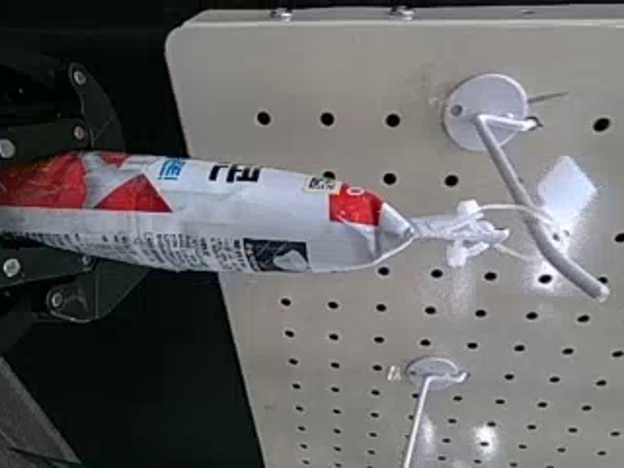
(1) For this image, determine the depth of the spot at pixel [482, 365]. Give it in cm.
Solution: 27.1
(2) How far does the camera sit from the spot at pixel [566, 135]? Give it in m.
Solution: 0.177
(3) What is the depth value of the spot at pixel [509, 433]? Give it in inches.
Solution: 12.3
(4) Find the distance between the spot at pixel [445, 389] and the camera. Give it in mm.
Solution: 290
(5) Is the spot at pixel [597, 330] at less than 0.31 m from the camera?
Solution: Yes
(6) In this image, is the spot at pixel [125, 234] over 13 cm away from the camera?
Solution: No
